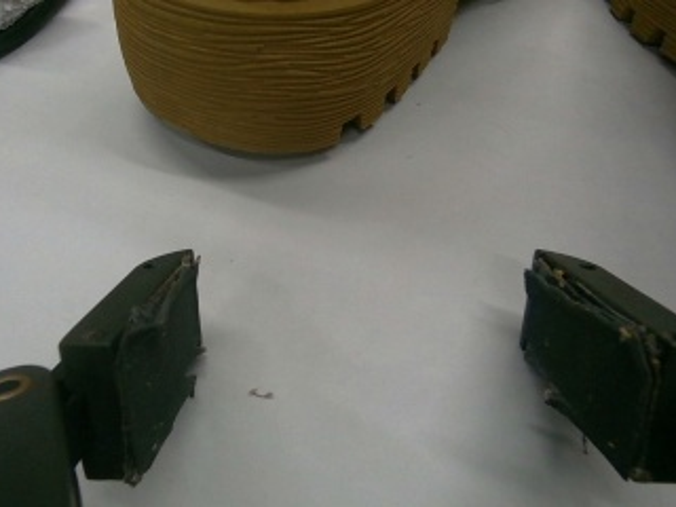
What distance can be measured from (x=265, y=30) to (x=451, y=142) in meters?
0.068

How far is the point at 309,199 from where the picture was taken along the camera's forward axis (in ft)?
0.429

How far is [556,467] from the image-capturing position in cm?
9.3

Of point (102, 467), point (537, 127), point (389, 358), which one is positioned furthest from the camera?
point (537, 127)

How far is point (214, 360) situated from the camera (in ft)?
0.338

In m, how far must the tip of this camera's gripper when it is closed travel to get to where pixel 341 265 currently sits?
0.008

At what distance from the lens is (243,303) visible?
0.111m

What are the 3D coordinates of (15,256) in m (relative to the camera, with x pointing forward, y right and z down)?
(0.117, -0.085, 0.001)

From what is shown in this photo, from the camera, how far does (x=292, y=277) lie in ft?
0.381

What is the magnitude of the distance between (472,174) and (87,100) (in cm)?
13.0

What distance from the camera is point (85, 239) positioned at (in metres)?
0.121

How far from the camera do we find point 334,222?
126 mm

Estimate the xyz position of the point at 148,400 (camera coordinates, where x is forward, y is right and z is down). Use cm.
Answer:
(6.8, -2.8, 2.2)

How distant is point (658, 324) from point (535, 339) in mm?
24

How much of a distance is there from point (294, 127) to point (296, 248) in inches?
1.33

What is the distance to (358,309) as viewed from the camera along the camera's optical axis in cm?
11.1

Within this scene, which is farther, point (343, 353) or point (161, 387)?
point (343, 353)

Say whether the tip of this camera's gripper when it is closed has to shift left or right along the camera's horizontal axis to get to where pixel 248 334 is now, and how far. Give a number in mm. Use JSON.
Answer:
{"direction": "left", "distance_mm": 26}

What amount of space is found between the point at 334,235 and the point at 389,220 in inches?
0.63

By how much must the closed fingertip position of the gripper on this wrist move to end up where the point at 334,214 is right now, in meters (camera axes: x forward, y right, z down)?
(0.015, -0.006, -0.017)

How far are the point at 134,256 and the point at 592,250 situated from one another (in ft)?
0.396

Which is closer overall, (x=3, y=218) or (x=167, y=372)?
(x=167, y=372)

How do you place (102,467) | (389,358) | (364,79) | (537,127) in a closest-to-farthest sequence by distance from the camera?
(102,467), (389,358), (364,79), (537,127)

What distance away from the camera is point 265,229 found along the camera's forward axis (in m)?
0.124

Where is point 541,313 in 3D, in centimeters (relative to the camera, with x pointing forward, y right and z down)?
(8.3, 3.6, 1.1)

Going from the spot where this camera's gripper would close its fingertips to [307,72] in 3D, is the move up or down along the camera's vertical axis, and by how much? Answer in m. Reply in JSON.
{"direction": "up", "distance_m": 0.052}

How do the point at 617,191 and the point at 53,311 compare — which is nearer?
the point at 53,311
